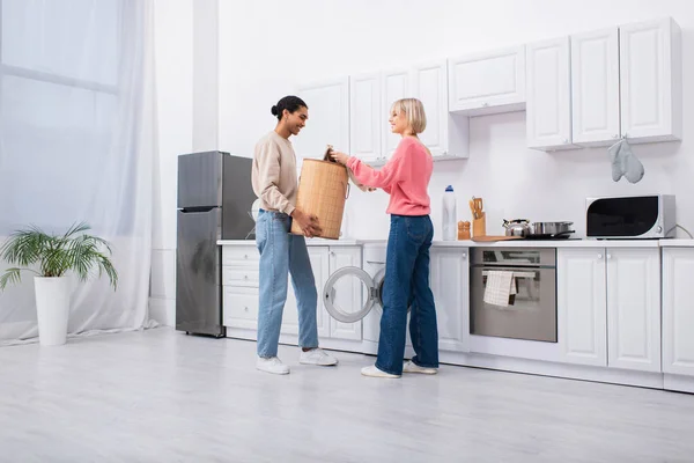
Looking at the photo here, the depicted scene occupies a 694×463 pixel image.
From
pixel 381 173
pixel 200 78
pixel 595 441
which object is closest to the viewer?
pixel 595 441

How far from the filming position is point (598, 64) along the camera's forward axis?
3.75 metres

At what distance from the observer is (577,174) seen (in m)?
4.10

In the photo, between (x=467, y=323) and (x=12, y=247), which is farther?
(x=12, y=247)

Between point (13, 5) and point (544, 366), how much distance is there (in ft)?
15.3

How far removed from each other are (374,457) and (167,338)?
10.7ft

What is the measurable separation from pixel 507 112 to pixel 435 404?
2217 millimetres

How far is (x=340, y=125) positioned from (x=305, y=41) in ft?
3.63

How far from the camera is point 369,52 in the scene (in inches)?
200

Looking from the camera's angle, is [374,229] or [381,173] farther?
[374,229]

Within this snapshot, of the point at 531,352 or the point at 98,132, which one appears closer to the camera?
the point at 531,352

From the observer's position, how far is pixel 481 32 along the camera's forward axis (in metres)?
4.50

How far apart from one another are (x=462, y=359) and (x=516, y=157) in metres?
1.41

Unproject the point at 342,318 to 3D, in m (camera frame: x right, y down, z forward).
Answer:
(-0.03, 0.57, 4.13)

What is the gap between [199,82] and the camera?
5.92 m

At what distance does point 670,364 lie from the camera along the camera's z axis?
3236 millimetres

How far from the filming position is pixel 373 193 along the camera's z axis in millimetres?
5012

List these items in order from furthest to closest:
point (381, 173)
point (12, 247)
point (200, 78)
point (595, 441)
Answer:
point (200, 78) → point (12, 247) → point (381, 173) → point (595, 441)

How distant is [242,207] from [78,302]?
1.57 meters

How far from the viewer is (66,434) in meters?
2.55

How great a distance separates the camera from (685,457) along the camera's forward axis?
226cm

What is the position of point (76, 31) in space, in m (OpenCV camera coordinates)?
(-2.26, -1.67, 5.33)

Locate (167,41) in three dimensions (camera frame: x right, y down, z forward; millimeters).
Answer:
(-1688, -1786, 5992)
